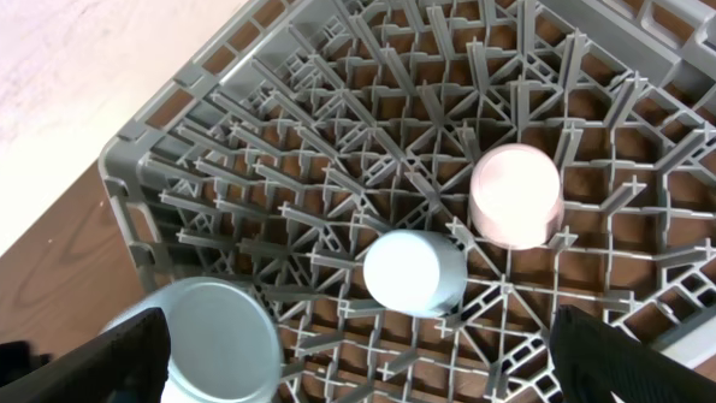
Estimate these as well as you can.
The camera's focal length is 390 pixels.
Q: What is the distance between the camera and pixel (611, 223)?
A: Approx. 31.9 centimeters.
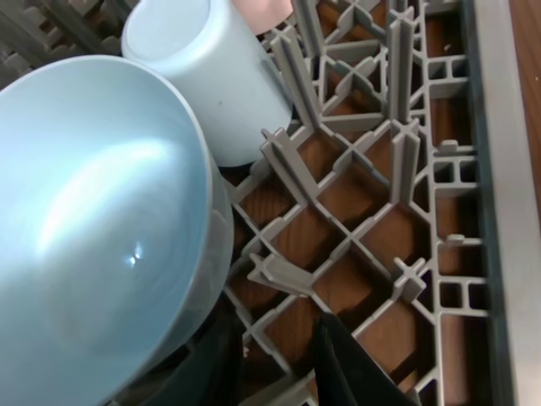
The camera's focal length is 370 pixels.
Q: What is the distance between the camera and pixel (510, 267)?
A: Approx. 16.8 centimeters.
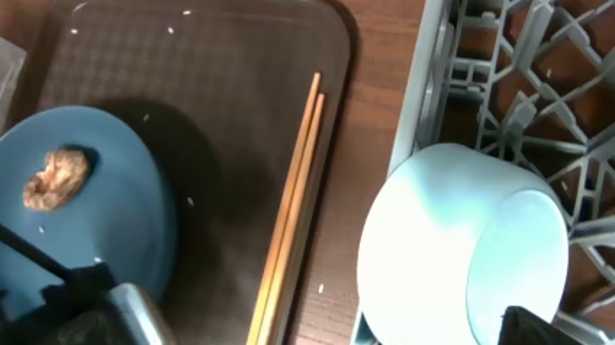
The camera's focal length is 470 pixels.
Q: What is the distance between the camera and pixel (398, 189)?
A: Approx. 22.4 centimeters.
